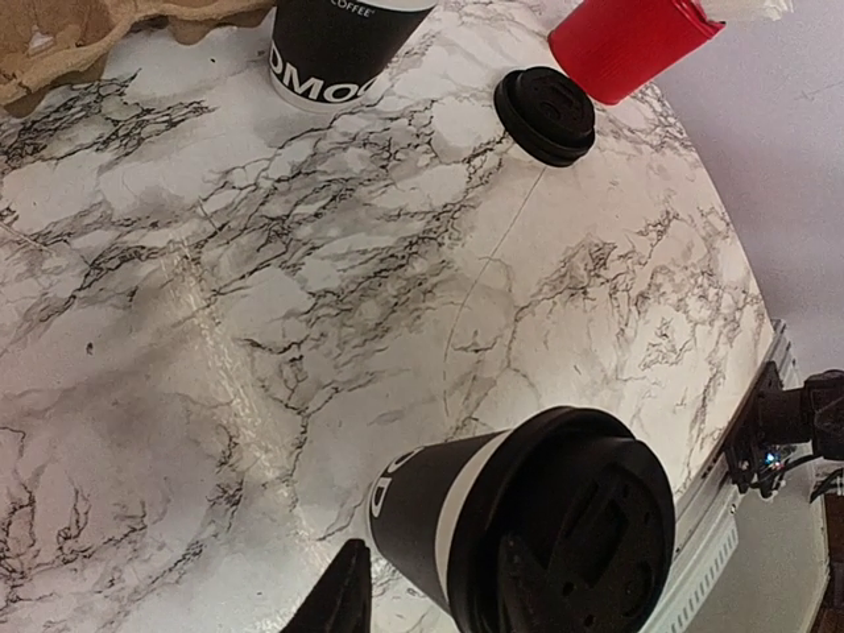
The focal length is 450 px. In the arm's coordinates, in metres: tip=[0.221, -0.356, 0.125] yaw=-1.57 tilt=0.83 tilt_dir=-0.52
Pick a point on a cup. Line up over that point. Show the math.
Cup: at (526, 529)
Spot straight below the gripper: (316, 498)
Error right in the picture ~ 0.021 m
Error up in the picture ~ 0.005 m (measured in the arm's xy plane; from this camera angle, the point appears below the landing spot)
Picture right, in the arm's axes = (cos(yaw), sin(yaw)) = (cos(-1.57), sin(-1.57)) = (0.001, -1.000)
Picture up, in the arm's axes = (-sin(yaw), cos(yaw)) = (1.000, 0.001)
Move = error right * picture right + error up * picture up = 0.021 * (0.001, -1.000) + 0.005 * (1.000, 0.001) = (0.005, -0.021) m
Goal = tip + move = (0.221, -0.356) + (0.005, -0.021) = (0.226, -0.377) m
Distance to move = sqrt(0.005**2 + (-0.021)**2) = 0.022 m
Lined up to begin with (within 0.02 m)? 0.022 >= 0.02, so no
